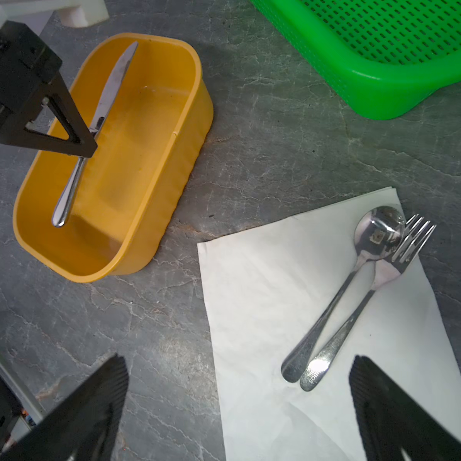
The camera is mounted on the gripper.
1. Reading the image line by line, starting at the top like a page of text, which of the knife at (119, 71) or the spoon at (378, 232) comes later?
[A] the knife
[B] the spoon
B
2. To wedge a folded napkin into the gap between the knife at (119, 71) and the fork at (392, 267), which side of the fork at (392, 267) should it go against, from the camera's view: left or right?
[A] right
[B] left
B
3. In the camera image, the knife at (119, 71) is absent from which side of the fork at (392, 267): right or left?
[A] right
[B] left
A
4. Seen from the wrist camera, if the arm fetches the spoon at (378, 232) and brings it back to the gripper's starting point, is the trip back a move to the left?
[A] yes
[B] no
A
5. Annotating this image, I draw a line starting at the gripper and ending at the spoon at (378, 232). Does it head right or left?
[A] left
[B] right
B
